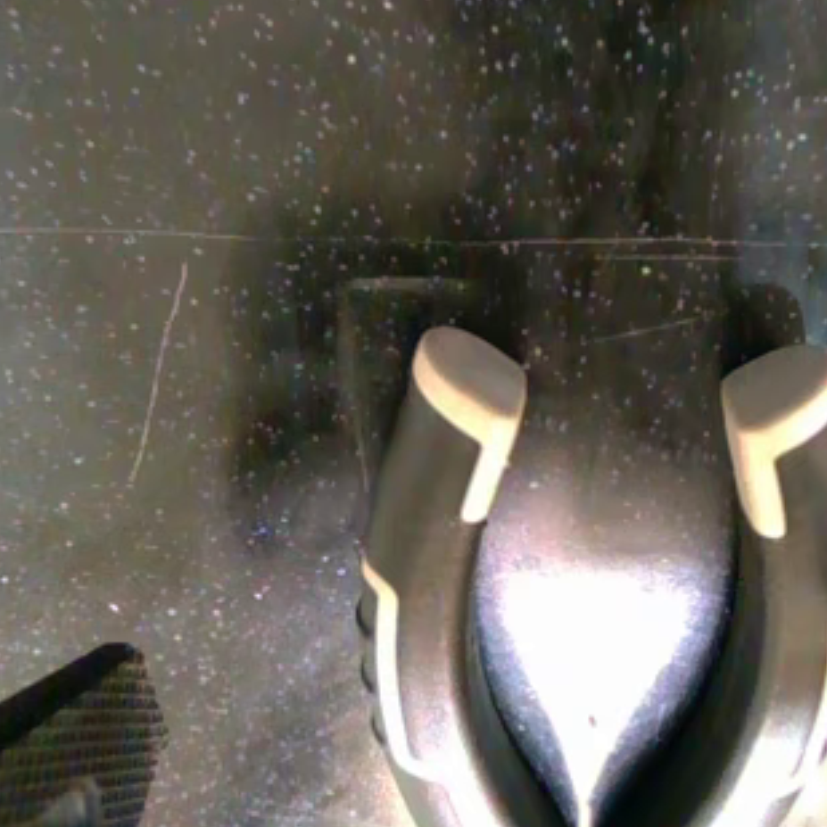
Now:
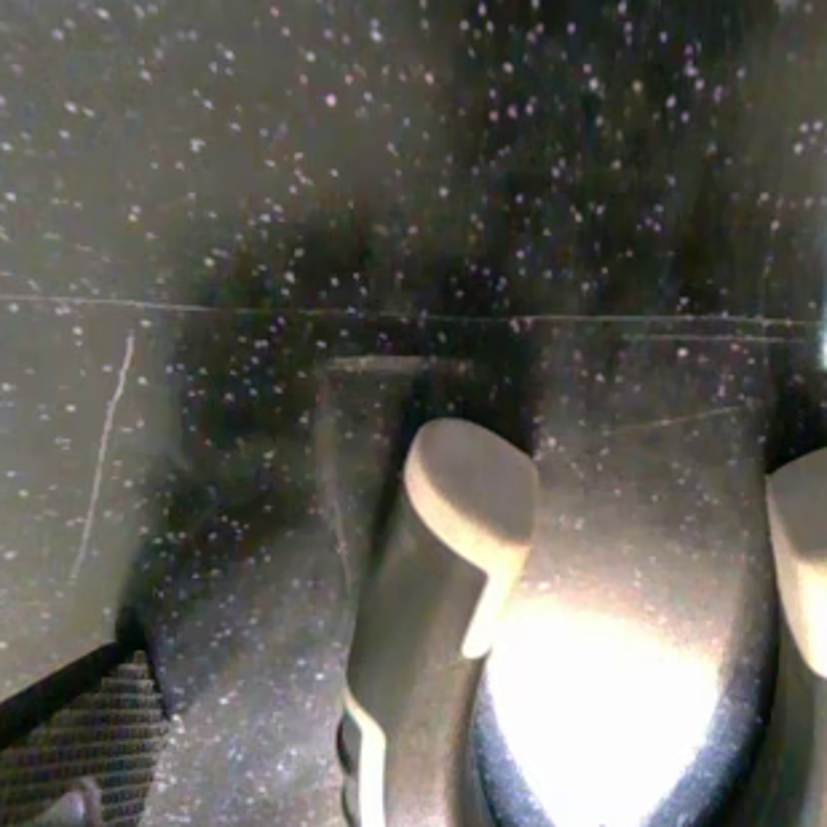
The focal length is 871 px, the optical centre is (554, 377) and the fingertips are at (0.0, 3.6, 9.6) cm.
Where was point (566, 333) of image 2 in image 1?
[547, 255]
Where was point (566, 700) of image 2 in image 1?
[556, 593]
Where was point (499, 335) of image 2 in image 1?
[491, 257]
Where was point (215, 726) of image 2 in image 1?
[250, 620]
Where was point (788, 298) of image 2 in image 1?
[732, 221]
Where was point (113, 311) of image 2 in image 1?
[171, 241]
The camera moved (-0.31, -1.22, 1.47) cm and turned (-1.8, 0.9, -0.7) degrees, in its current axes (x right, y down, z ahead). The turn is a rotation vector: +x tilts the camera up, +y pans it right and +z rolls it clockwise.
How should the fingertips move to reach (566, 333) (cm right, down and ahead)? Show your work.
Same point in image 1: (547, 255)
Lens distortion: small
Corrected for the turn = (547, 255) rotated by (1.8, -0.9, 0.7) degrees = (535, 227)
Parallax in y = 227 - 333 = -106 px
Pixels from centre = 227 - 377 = -150 px
Depth = (focal length × move down - pixels from centre × move ahead) / parallax = (871 × (-1.22) - (-150) × 1.47) / (-106) = (-1062.62 - (-220.5)) / (-106) = -842.12 / (-106) = 7.9 cm
Right of the camera = (x - centre x) × depth / focal length = (566 - 554) × 7.9 / 871 = 0.1 cm
Down from the camera = (y - centre y) × depth / focal length = (333 - 377) × 7.9 / 871 = -0.4 cm
From the fingertips = (right, down, depth) - fingertips = (0.1, -0.4, 7.9) - (0.0, 3.6, 9.6) = (0.1, -4.0, -1.7) cm
Between the fingers? no
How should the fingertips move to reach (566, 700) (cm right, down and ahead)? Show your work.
Same point in image 1: (556, 593)
Lens distortion: small
Corrected for the turn = (556, 593) rotated by (1.8, -0.9, 0.7) degrees = (540, 564)
Parallax in y = 564 - 700 = -136 px
Pixels from centre = 564 - 377 = 187 px
Depth = (focal length × move down - pixels from centre × move ahead) / parallax = (871 × (-1.22) - 187 × 1.47) / (-136) = (-1062.62 - 274.89) / (-136) = -1337.51 / (-136) = 9.8 cm
Right of the camera = (x - centre x) × depth / focal length = (566 - 554) × 9.8 / 871 = 0.1 cm
Down from the camera = (y - centre y) × depth / focal length = (700 - 377) × 9.8 / 871 = 3.6 cm
From the fingertips = (right, down, depth) - fingertips = (0.1, 3.6, 9.8) - (0.0, 3.6, 9.6) = (0.1, 0.0, 0.2) cm
Between the fingers? yes
